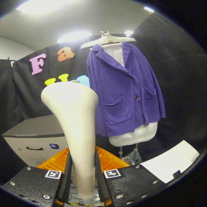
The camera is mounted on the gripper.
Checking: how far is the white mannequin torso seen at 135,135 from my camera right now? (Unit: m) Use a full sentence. The white mannequin torso seen at 135,135 has a depth from the camera of 0.483 meters.
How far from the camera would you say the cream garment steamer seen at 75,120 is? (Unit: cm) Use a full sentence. The camera sees the cream garment steamer seen at 75,120 at a depth of 11.4 centimeters.
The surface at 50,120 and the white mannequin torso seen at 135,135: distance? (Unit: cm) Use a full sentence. A straight line from the surface at 50,120 to the white mannequin torso seen at 135,135 would be 48.8 centimeters long.
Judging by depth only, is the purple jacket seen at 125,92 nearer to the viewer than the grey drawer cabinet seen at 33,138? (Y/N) N
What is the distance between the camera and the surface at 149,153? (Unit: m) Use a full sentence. Along the camera's viewing axis, the surface at 149,153 is 0.980 meters out.
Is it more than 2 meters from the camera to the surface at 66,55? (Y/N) N
